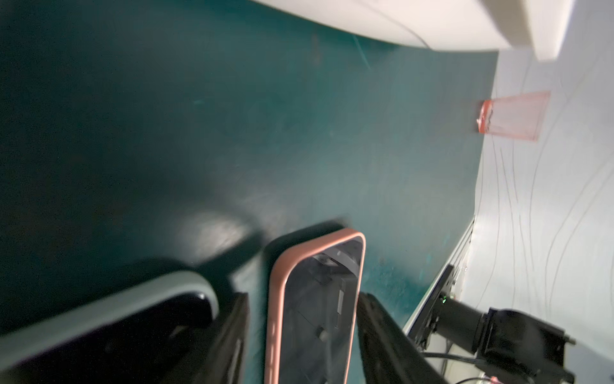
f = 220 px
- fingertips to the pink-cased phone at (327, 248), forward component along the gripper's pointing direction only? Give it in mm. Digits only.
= 31
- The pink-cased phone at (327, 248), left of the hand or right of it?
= right
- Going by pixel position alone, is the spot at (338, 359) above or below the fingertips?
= below
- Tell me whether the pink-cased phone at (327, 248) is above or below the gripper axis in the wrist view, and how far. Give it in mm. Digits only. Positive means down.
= -4
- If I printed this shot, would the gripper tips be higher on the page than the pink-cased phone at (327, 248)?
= no
